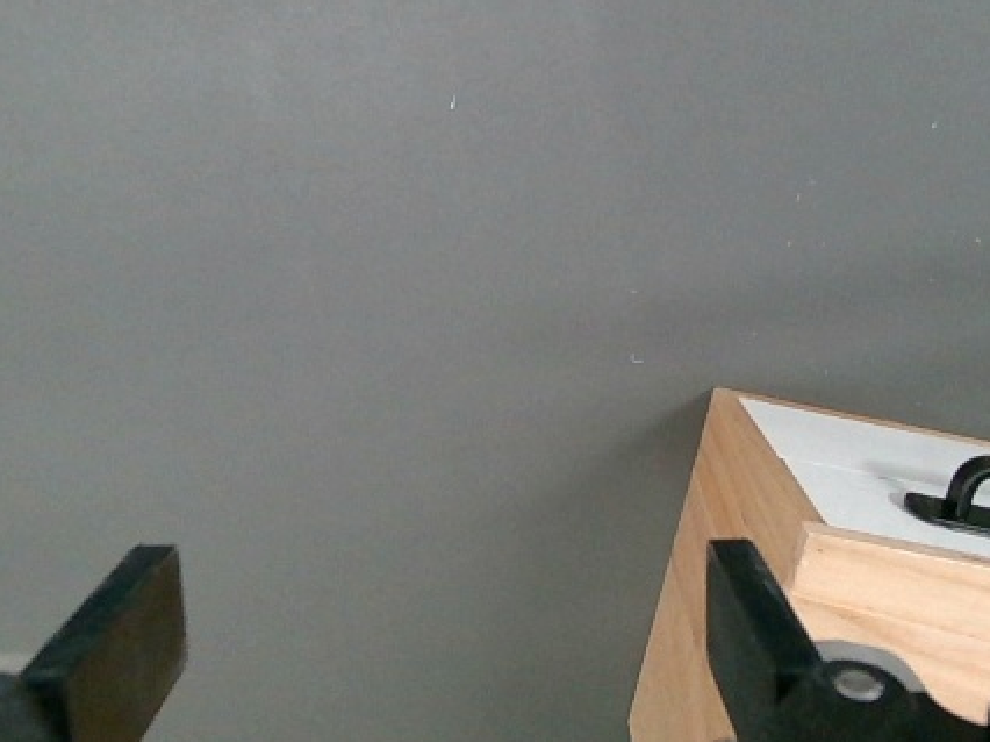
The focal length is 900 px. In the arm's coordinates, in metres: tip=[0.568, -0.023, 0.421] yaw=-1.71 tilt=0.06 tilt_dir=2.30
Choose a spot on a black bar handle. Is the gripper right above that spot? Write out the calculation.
Black bar handle: pixel (979, 471)
Going straight down, the gripper lands at: (516, 266)
Offset right in the picture ~ 0.228 m
Offset up in the picture ~ -0.081 m
Picture right, in the arm's axes = (cos(yaw), sin(yaw)) = (cos(-1.71), sin(-1.71)) = (-0.139, -0.990)
Picture up, in the arm's axes = (-sin(yaw), cos(yaw)) = (0.990, -0.139)
Move = offset right * picture right + offset up * picture up = 0.228 * (-0.139, -0.990) + (-0.081) * (0.990, -0.139) = (-0.112, -0.214) m
Goal = tip + move = (0.568, -0.023) + (-0.112, -0.214) = (0.456, -0.237) m
Length of the move = sqrt((-0.112)**2 + (-0.214)**2) = 0.242 m
Lined up (within 0.02 m)? 0.242 >= 0.02, so no
